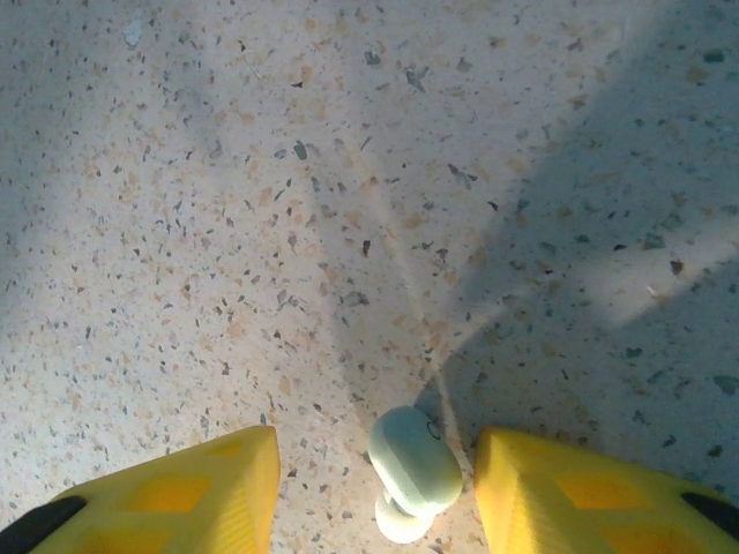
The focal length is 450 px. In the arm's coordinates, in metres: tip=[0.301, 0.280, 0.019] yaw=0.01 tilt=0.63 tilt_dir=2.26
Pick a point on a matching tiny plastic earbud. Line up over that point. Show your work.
Matching tiny plastic earbud: at (413, 462)
Where the gripper would land: (377, 449)
Error right in the picture ≈ 0.009 m
Error up in the picture ≈ -0.001 m
Picture right, in the arm's axes = (cos(yaw), sin(yaw)) = (cos(0.01), sin(0.01)) = (1.000, 0.010)
Picture up, in the arm's axes = (-sin(yaw), cos(yaw)) = (-0.010, 1.000)
Move = error right × picture right + error up × picture up = 0.009 × (1.000, 0.010) + (-0.001) × (-0.010, 1.000) = (0.009, -0.001) m
New position = tip + move = (0.301, 0.280) + (0.009, -0.001) = (0.310, 0.279) m
Length of the move = √(0.009² + (-0.001)²) = 0.009 m
Lined up before the move (within 0.02 m)? 0.009 < 0.02, so yes
